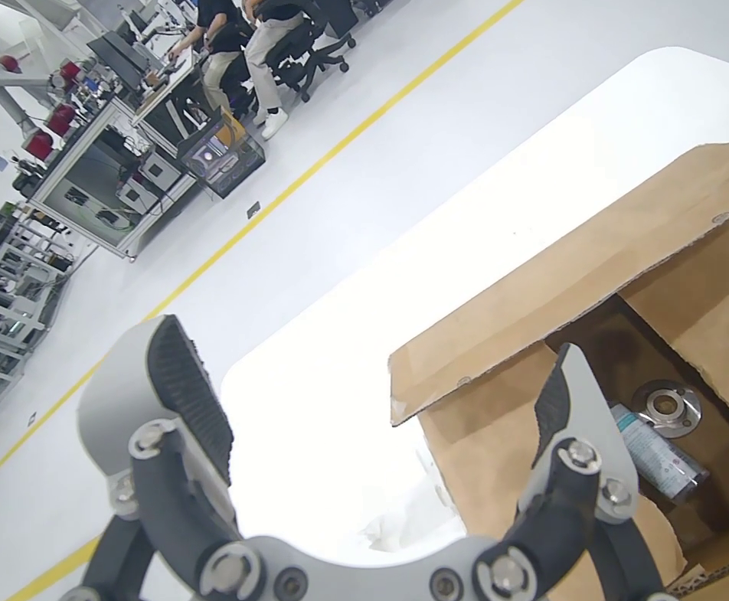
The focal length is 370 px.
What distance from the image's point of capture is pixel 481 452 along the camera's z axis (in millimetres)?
263

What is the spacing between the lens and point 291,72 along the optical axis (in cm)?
280.3

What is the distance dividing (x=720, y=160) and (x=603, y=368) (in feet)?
0.740

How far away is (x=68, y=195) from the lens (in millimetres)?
2901

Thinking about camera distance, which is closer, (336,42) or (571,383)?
(571,383)

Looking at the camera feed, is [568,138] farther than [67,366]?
No

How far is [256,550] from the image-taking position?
0.198ft

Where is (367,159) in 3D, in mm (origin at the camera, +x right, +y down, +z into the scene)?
(15, -756, 2018)

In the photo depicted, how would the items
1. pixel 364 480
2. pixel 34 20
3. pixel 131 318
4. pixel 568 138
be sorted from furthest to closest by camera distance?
1. pixel 34 20
2. pixel 131 318
3. pixel 568 138
4. pixel 364 480

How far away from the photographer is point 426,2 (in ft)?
8.573

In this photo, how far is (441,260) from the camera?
0.586 meters

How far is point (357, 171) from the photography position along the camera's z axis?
79.07 inches

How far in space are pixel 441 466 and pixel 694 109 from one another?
0.579 m

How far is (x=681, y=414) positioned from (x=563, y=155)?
404mm

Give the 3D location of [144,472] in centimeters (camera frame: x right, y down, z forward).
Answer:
(-4.7, 3.6, 7.4)

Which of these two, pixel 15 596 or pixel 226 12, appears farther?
pixel 226 12

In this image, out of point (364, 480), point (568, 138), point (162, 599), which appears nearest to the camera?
point (364, 480)

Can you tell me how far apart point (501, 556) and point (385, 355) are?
0.499 meters

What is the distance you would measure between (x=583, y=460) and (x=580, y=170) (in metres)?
0.565

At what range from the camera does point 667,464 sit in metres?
0.285

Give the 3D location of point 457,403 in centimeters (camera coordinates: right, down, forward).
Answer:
(7.6, 8.4, 29.2)

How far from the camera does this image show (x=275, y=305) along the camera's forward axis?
71.55 inches

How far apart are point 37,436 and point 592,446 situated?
379.3 cm
